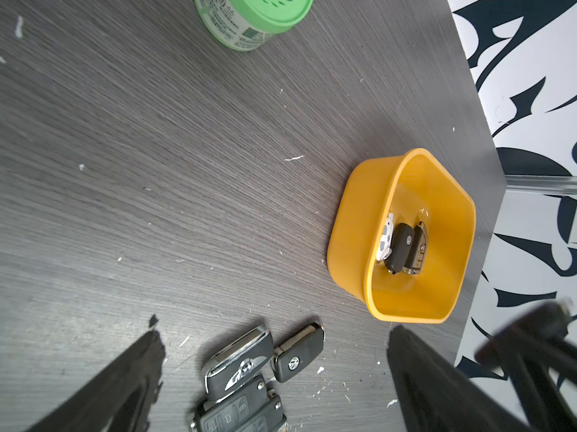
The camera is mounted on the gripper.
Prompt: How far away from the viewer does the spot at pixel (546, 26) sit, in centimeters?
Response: 38.8

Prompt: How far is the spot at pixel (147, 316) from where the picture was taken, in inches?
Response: 6.6

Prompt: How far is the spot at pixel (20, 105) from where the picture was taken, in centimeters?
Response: 11.5

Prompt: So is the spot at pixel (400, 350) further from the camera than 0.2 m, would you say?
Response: nope

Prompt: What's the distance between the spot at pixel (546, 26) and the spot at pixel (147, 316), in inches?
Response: 25.2

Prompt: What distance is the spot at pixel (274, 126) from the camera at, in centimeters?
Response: 21.1

